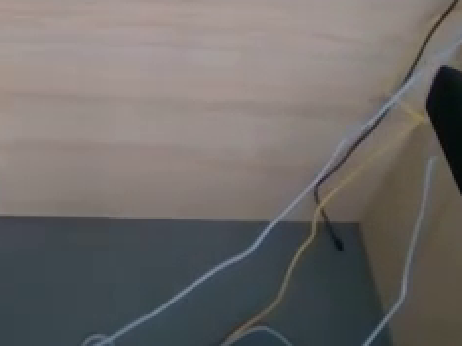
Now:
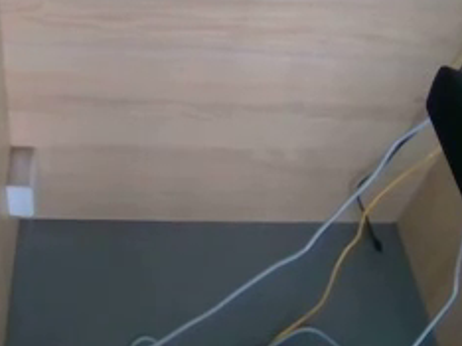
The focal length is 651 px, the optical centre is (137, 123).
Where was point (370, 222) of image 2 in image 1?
[328, 221]
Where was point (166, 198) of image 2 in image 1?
[124, 196]
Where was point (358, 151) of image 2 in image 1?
[314, 150]
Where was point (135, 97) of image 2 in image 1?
[84, 94]
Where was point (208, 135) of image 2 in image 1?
[161, 132]
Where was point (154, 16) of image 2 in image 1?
[98, 12]
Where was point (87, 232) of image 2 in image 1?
[44, 228]
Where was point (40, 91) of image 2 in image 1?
out of view
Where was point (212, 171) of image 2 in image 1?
[167, 168]
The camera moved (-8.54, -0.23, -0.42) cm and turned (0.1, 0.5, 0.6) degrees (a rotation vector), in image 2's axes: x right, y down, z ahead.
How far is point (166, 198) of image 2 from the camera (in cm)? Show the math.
Same point in image 1: (124, 196)
Lens distortion: small
Corrected for the turn = (124, 196) rotated by (-0.1, -0.5, -0.6) degrees = (119, 197)
Shift in x = 119 - 166 = -47 px
Pixels from centre = 119 - 137 = -18 px
Depth = (focal length * move right - pixels from centre * move ahead) / shift = (651 * (-8.54) - (-18) * (-0.42)) / (-47) = (-5559.54 - 7.56) / (-47) = -5567.1 / (-47) = 118.4 cm
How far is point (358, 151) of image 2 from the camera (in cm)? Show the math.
Same point in image 1: (314, 150)
Lens distortion: small
Corrected for the turn = (314, 150) rotated by (-0.1, -0.5, -0.6) degrees = (308, 149)
Shift in x = 308 - 358 = -50 px
Pixels from centre = 308 - 137 = 171 px
Depth = (focal length * move right - pixels from centre * move ahead) / shift = (651 * (-8.54) - 171 * (-0.42)) / (-50) = (-5559.54 - (-71.82)) / (-50) = -5487.72 / (-50) = 109.8 cm
